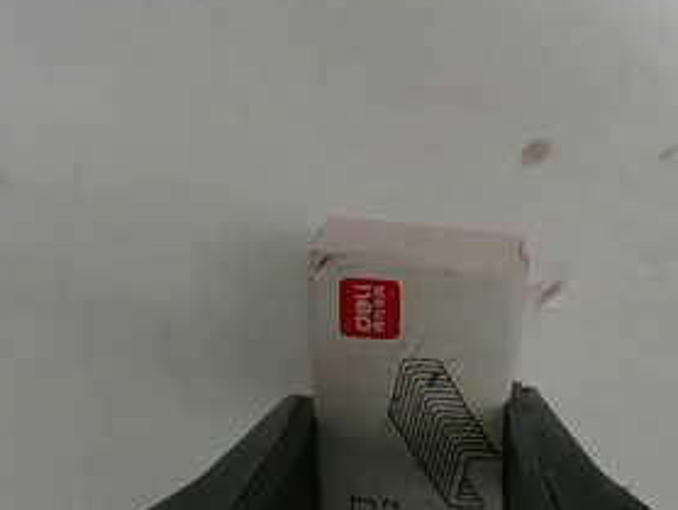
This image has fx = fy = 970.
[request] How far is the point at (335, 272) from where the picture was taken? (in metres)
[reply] Maybe 0.136 m.
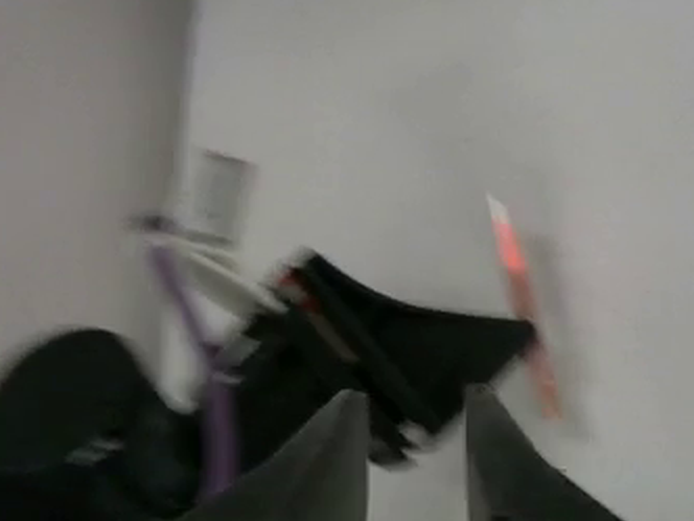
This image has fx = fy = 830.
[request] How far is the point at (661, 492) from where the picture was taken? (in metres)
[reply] Maybe 0.381 m.
